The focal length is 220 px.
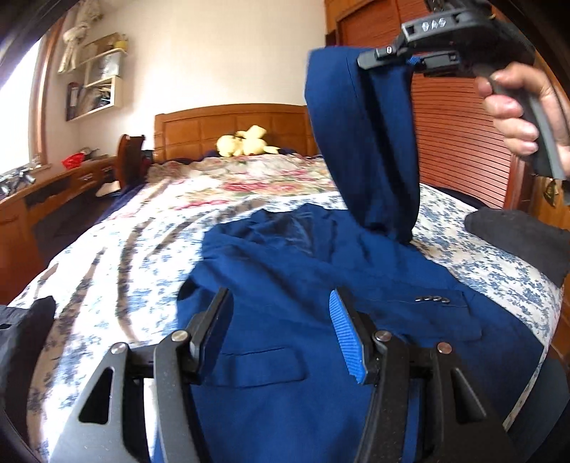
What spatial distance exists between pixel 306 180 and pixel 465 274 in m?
0.87

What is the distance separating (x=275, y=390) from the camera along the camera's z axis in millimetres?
170

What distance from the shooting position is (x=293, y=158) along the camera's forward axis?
62.04 inches

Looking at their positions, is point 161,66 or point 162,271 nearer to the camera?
point 162,271

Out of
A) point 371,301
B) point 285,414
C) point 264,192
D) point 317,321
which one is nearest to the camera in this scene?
point 285,414

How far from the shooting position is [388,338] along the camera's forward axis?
0.07 m

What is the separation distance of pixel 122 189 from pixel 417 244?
1362 mm

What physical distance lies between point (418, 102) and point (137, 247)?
1.37 m

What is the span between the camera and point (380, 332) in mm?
70

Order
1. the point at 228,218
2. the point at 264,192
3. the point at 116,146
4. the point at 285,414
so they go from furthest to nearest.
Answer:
the point at 116,146, the point at 264,192, the point at 228,218, the point at 285,414

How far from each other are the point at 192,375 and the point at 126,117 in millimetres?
2187

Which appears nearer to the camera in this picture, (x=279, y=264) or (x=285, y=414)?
(x=285, y=414)

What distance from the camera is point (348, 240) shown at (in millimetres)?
465

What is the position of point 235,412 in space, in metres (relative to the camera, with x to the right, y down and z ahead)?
(-0.042, 0.156, 0.144)

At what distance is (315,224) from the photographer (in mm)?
558

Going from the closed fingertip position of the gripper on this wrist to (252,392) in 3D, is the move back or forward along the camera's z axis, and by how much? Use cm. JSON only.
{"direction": "forward", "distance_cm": 3.7}

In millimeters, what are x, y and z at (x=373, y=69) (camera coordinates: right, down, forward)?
(95, -176, 165)

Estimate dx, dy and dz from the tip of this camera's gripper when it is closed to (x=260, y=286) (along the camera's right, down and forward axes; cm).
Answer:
(-3.1, 3.6, 17.1)

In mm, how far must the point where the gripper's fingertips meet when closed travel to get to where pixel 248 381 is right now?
123

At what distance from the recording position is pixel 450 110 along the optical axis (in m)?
0.67

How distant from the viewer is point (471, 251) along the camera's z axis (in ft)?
1.32

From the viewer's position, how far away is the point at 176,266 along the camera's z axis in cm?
39.2

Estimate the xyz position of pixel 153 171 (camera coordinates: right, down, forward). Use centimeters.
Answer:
(-89.5, -45.1, 126.9)

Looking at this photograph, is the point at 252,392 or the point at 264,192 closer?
the point at 252,392

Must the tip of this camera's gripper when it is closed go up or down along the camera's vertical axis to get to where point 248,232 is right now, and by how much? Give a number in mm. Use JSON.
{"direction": "up", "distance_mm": 45}

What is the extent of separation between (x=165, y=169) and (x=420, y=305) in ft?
5.14

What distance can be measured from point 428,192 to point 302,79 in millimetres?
1691
